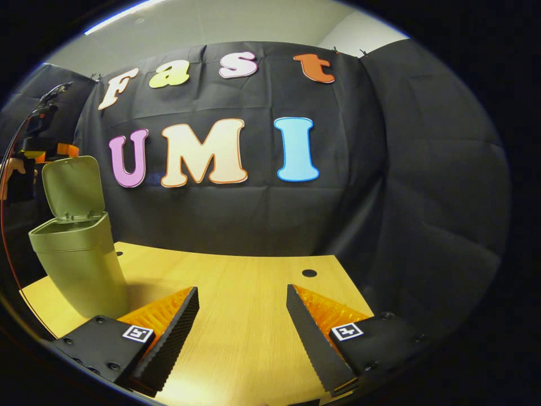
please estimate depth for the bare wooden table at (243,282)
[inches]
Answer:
23.7 inches
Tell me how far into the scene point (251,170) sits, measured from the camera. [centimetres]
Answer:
76.8 centimetres
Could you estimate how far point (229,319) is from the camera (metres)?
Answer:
0.395 metres
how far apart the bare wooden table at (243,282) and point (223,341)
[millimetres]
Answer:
301 millimetres
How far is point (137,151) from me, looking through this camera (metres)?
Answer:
0.699 metres
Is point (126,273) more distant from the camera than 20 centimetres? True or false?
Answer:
True
